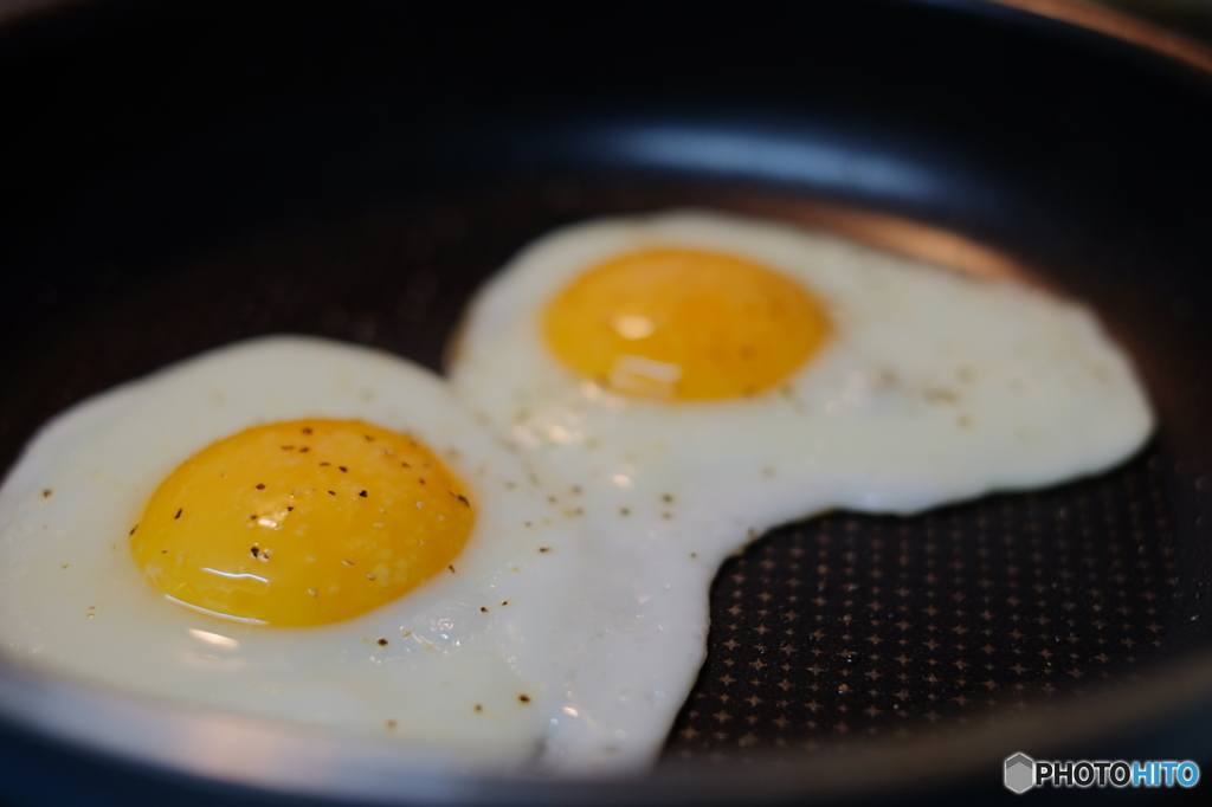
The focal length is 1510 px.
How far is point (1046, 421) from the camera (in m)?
0.218
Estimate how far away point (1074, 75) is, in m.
0.250
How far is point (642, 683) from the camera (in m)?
0.178
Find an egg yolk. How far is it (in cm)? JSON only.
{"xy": [303, 523], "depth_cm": 18.0}
